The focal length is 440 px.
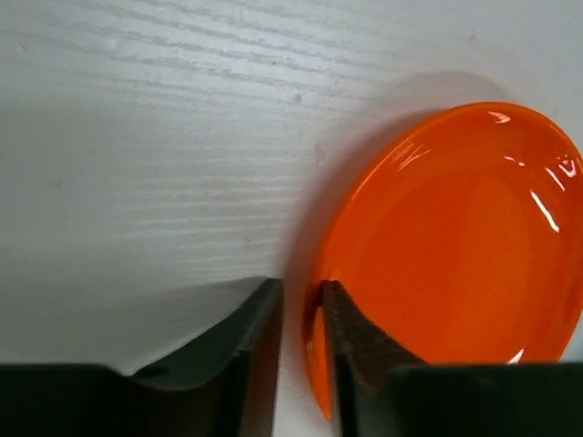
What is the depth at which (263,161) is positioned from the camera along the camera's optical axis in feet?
0.447

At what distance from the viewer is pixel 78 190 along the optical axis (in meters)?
0.113

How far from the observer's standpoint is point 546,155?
17.5cm

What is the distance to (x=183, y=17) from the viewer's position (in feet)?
0.389

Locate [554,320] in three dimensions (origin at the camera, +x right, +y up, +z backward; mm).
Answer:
(131, -51, -205)

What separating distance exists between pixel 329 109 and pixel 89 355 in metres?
0.105

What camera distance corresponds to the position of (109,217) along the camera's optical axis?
0.386ft

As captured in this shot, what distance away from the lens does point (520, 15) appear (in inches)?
6.56

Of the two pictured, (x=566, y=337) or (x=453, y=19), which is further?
(x=566, y=337)

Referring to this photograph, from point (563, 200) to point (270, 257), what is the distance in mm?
138

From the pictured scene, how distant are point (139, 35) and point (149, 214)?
0.151ft

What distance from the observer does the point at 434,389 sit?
0.031m

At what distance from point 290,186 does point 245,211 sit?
0.017 meters

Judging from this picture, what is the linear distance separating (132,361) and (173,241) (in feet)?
0.131

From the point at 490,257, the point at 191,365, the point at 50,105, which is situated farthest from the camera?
the point at 490,257

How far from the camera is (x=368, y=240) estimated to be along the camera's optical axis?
155mm

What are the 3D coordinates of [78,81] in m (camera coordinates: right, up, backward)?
(-0.051, 0.033, -0.109)

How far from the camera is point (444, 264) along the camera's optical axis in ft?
0.566

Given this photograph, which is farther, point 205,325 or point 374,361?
point 205,325

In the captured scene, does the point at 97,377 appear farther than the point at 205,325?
No

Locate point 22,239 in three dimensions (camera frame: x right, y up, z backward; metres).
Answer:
(-0.066, -0.005, -0.110)

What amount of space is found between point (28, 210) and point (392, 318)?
0.418 feet

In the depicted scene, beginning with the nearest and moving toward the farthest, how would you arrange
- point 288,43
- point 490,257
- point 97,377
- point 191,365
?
point 97,377 < point 191,365 < point 288,43 < point 490,257
